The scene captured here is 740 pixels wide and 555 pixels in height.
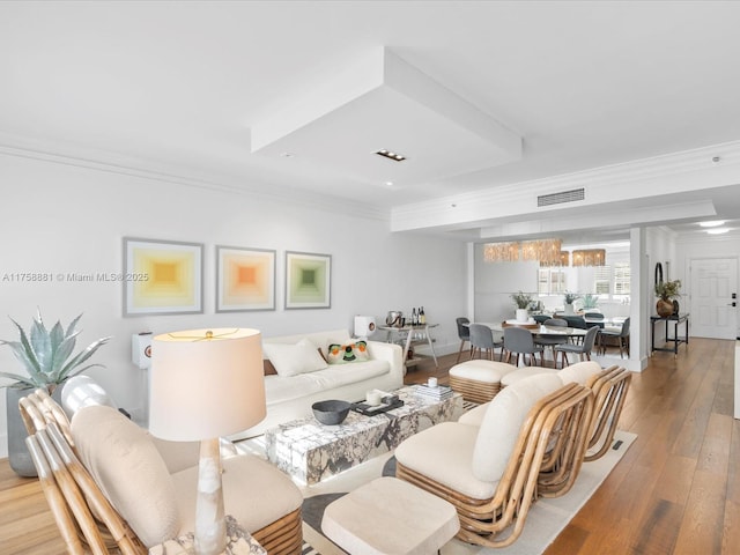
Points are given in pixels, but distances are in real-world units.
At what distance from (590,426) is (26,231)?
4.54 metres

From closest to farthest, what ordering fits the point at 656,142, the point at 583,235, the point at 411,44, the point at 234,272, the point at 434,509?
1. the point at 434,509
2. the point at 411,44
3. the point at 656,142
4. the point at 234,272
5. the point at 583,235

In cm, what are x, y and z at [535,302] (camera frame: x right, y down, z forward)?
(398, 60, 952)

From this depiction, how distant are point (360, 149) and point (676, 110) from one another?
2277mm

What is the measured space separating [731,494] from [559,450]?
143 cm

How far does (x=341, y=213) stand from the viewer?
5.82 m

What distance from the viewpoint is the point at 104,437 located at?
4.87 feet

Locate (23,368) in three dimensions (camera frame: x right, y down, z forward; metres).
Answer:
(-2.97, 0.78, 3.41)

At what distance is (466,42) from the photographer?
2029mm

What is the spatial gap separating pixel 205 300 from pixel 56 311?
1314mm

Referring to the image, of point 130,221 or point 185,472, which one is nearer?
point 185,472

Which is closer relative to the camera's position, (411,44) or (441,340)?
(411,44)

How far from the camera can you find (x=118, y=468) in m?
1.41

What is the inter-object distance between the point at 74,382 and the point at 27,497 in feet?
2.80

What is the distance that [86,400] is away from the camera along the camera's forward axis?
2.19 metres

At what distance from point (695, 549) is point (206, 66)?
3732 millimetres

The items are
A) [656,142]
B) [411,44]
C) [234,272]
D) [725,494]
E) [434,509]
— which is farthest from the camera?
[234,272]

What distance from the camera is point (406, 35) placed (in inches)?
77.6

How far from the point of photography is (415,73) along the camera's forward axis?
227 centimetres

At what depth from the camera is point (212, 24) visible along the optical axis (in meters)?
1.88

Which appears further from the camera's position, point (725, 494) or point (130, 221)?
point (130, 221)

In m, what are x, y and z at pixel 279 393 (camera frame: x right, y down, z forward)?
(-0.86, 1.10, 3.78)

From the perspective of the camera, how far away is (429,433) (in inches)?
101
